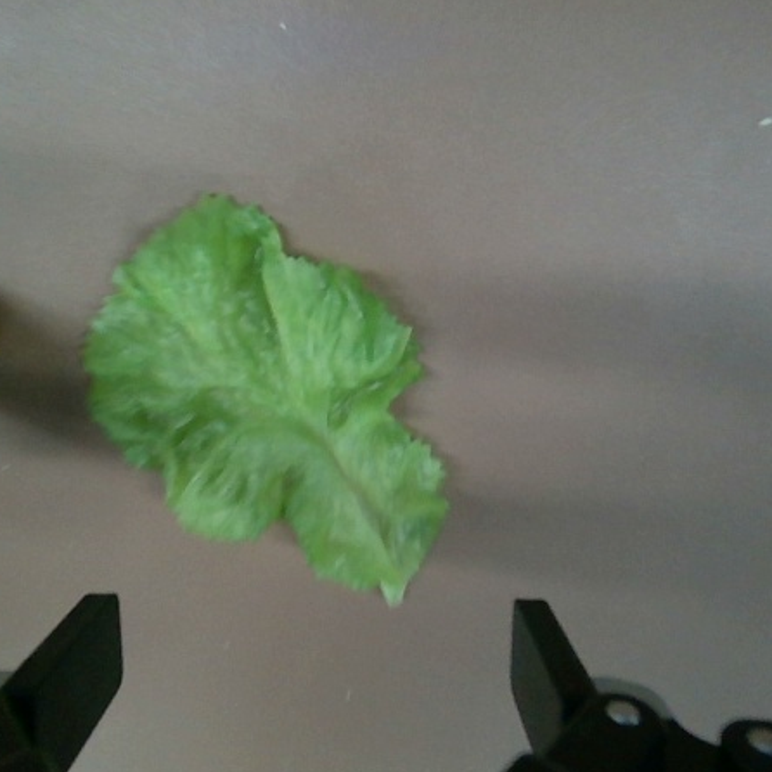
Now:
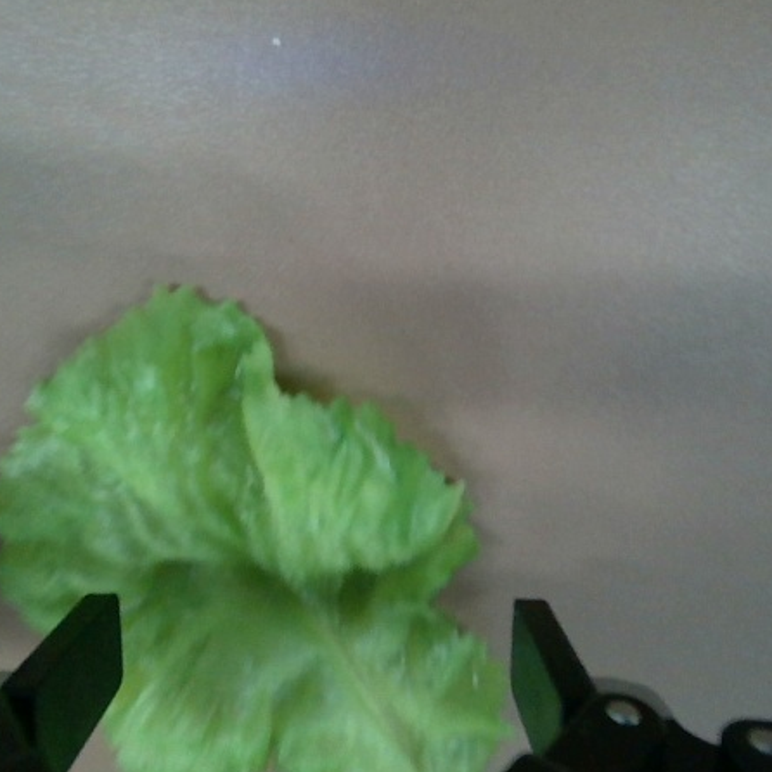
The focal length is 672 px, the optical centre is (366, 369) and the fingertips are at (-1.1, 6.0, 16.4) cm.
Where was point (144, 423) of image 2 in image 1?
[197, 283]
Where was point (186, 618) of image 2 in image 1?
[222, 429]
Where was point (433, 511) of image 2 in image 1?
[389, 342]
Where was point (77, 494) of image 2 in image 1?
[147, 340]
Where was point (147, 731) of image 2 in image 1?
[198, 498]
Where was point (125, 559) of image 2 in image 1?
[181, 386]
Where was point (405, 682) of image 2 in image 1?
[374, 474]
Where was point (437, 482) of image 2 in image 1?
[391, 321]
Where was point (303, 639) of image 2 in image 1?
[303, 436]
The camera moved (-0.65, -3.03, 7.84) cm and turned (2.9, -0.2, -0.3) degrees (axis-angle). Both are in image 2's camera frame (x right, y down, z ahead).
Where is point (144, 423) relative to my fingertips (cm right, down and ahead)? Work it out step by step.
Match in image 1: (197, 283)
Lens distortion: small
Without the rotation = (197, 283) rotated by (-2.9, 0.2, 0.3) degrees = (201, 317)
Disparity in y = 317 - 423 = -106 px
Pixels from centre = 317 - 369 = -52 px
Depth = (focal length * move down - pixels from centre * move ahead) / disparity = (672 * (-3.03) - (-52) * 7.84) / (-106) = (-2036.16 - (-407.68)) / (-106) = -1628.48 / (-106) = 15.4 cm
Right of the camera = (x - centre x) * depth / focal length = (144 - 366) * 15.4 / 672 = -5.1 cm
Down from the camera = (y - centre y) * depth / focal length = (423 - 369) * 15.4 / 672 = 1.2 cm
From the fingertips = (right, down, depth) - fingertips = (-5.1, 1.2, 15.4) - (-1.1, 6.0, 16.4) = (-4.0, -4.8, -1.0) cm
Between the fingers? no
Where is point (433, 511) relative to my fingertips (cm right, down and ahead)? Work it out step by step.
Match in image 1: (389, 342)
Lens distortion: small
Without the rotation = (389, 342) rotated by (-2.9, 0.2, 0.3) degrees = (391, 376)
Disparity in y = 376 - 511 = -135 px
Pixels from centre = 376 - 369 = 7 px
Depth = (focal length * move down - pixels from centre * move ahead) / disparity = (672 * (-3.03) - 7 * 7.84) / (-135) = (-2036.16 - 54.88) / (-135) = -2091.04 / (-135) = 15.5 cm
Right of the camera = (x - centre x) * depth / focal length = (433 - 366) * 15.5 / 672 = 1.5 cm
Down from the camera = (y - centre y) * depth / focal length = (511 - 369) * 15.5 / 672 = 3.3 cm
From the fingertips = (right, down, depth) - fingertips = (1.5, 3.3, 15.5) - (-1.1, 6.0, 16.4) = (2.6, -2.7, -0.9) cm
Between the fingers? no
